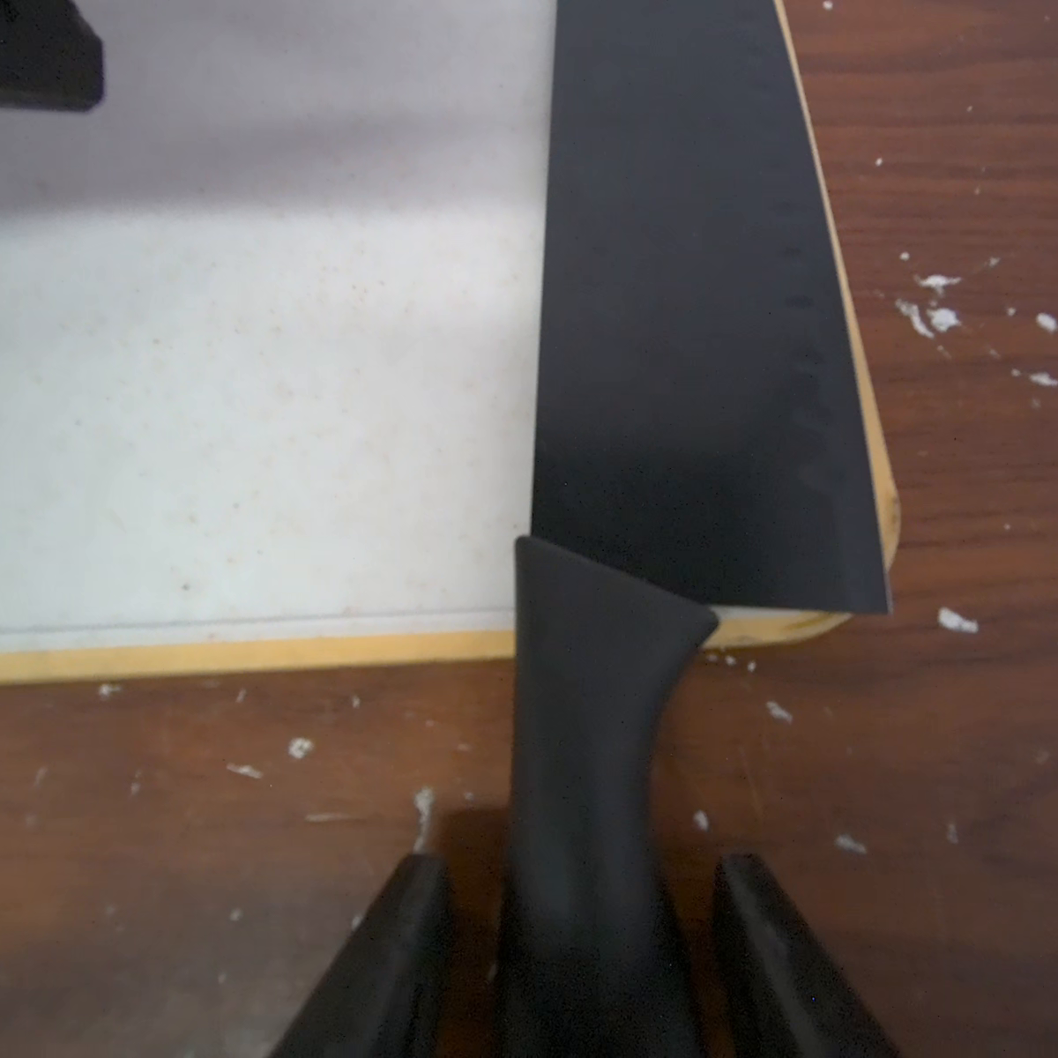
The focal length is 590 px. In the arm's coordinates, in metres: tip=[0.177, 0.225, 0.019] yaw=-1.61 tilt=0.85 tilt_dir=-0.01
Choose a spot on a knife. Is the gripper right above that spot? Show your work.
Knife: pixel (688, 322)
Going straight down, the gripper lands at: (554, 868)
Gap right in the picture: about 0.029 m
Gap up in the picture: about 0.104 m
Picture right, in the arm's axes = (cos(yaw), sin(yaw)) = (cos(-1.61), sin(-1.61)) = (-0.039, -0.999)
Picture up, in the arm's axes = (-sin(yaw), cos(yaw)) = (0.999, -0.039)
Move = gap right * picture right + gap up * picture up = 0.029 * (-0.039, -0.999) + 0.104 * (0.999, -0.039) = (0.103, -0.033) m
Goal = tip + move = (0.177, 0.225) + (0.103, -0.033) = (0.280, 0.192) m
Length of the move = sqrt(0.103^2 + (-0.033)^2) = 0.108 m
Lined up (within 0.02 m)? 0.108 >= 0.02, so no
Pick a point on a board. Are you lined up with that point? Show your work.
Board: pixel (102, 411)
Going straight down, the gripper lands at: (554, 868)
Gap right in the picture: about -0.098 m
Gap up in the picture: about 0.079 m
Picture right, in the arm's axes = (cos(yaw), sin(yaw)) = (cos(-1.61), sin(-1.61)) = (-0.039, -0.999)
Picture up, in the arm's axes = (-sin(yaw), cos(yaw)) = (0.999, -0.039)
Move = gap right * picture right + gap up * picture up = -0.098 * (-0.039, -0.999) + 0.079 * (0.999, -0.039) = (0.083, 0.095) m
Goal = tip + move = (0.177, 0.225) + (0.083, 0.095) = (0.260, 0.320) m
Length of the move = sqrt(0.083^2 + 0.095^2) = 0.126 m
Lined up (within 0.02 m)? 0.126 >= 0.02, so no
